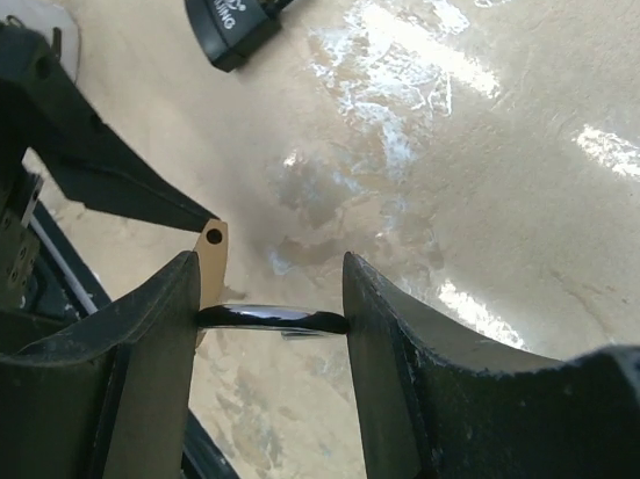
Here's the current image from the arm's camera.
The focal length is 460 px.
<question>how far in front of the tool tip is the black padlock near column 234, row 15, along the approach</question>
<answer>around 18.5 centimeters</answer>
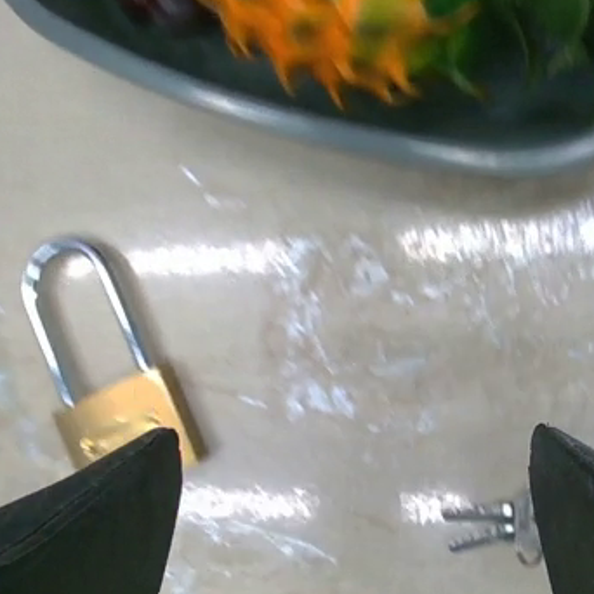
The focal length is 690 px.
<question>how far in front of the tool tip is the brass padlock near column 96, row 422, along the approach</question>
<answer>around 8.5 centimeters</answer>
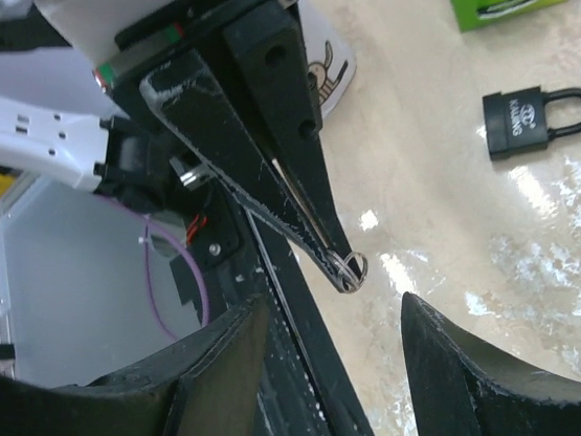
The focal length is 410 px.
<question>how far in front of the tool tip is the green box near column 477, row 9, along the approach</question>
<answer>around 32.7 centimeters</answer>
